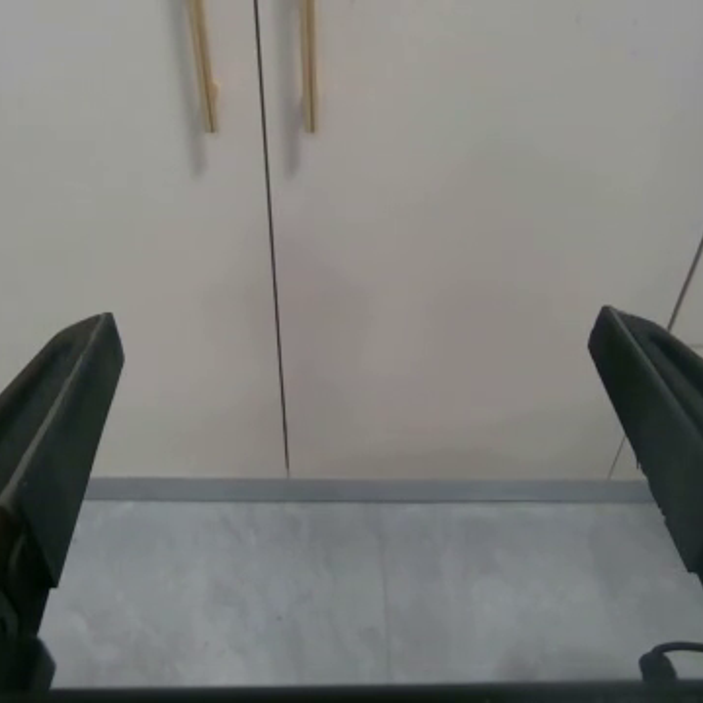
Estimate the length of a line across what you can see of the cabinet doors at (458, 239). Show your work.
Real span: about 39.2 cm
Endpoints: (276, 239), (698, 239)
Apparent span = 698 - 276 = 422 px
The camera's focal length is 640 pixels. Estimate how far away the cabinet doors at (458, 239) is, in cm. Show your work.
Distance = focal length * real span / apparent span = 640 * 39.2 / 422 = 59.5 cm
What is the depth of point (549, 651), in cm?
73.5
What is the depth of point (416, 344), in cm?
66.8
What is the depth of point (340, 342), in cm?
67.1
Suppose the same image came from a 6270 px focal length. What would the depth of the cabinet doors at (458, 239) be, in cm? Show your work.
Distance = focal length * real span / apparent span = 6270 * 39.2 / 422 = 582.4 cm
